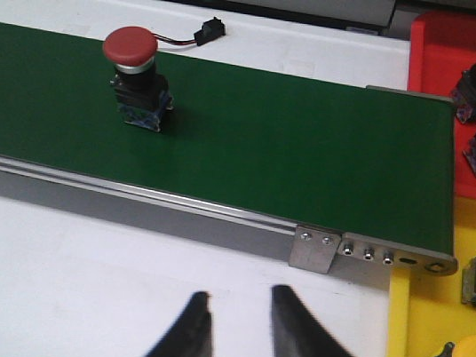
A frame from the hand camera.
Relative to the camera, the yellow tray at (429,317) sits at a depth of 0.348 m.
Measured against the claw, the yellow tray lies right.
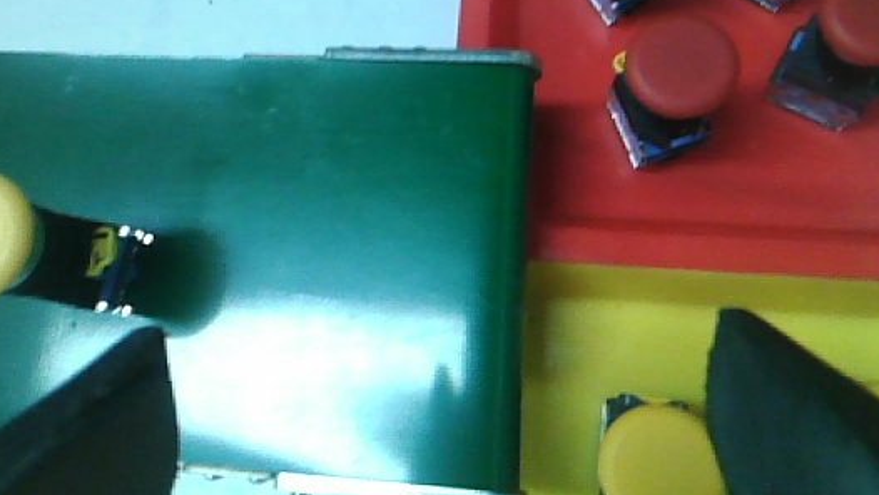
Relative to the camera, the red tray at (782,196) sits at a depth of 0.343 m.
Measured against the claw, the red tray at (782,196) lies right.
